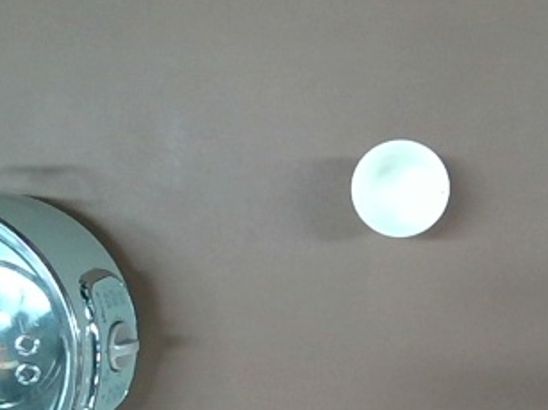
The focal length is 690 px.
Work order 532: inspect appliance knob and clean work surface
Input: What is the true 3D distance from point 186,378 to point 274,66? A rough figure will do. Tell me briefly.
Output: Estimated: 12 inches.
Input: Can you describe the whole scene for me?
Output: A plain brownish-grey surface is seen from above, with a round white object on the right. At the lower left, a shiny silver appliance with a knob on its side is partly cut off by the frame. The rest of the surface is empty apart from some soft shadows.
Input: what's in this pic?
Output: It shows a round white item and part of a silver appliance with a knob on a brownish-grey surface.
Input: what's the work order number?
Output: The work order number is 532.
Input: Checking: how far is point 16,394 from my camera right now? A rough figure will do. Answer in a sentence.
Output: The depth is 24 inches.
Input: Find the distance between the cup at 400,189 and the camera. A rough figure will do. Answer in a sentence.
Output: It's roughly 22 inches from the lens.
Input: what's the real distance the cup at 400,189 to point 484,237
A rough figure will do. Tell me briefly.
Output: Straight line: 4 inches.
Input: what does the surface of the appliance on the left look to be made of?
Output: Shiny metal, or a metallic finish.
